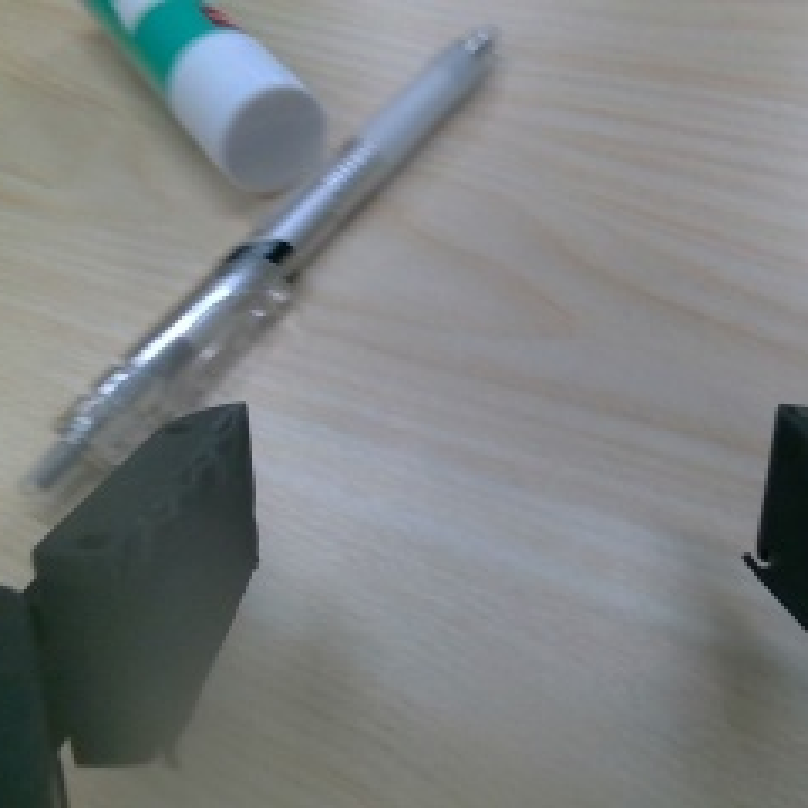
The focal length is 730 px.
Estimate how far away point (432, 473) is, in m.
0.129
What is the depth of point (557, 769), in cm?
10.4
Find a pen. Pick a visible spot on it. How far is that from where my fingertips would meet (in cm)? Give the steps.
Where the fingertips would meet: at (504, 446), depth ≈ 11.2 cm
Pen: at (153, 385), depth ≈ 13.2 cm
Forward = object depth - fingertip depth = 13.2 - 11.2 = 2.0 cm
Right of the fingertips ≈ -6.2 cm
Down from the fingertips ≈ -1.0 cm
Total distance = sqrt(forward^2 + right^2 + down^2) = sqrt(2.0^2 + (-6.2)^2 + (-1.0)^2) = 6.6 cm
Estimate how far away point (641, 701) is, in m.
0.108
